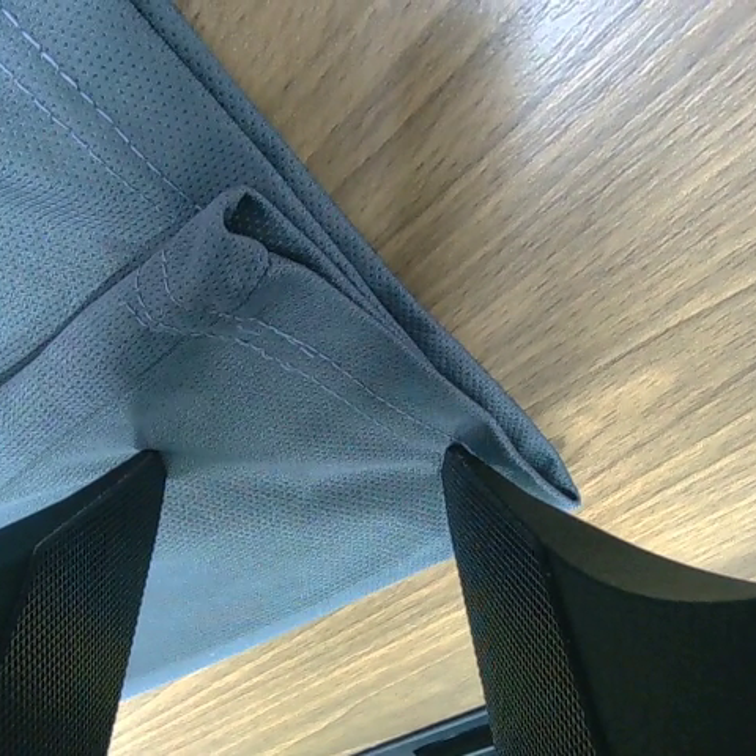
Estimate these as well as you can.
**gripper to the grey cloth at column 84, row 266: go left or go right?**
left

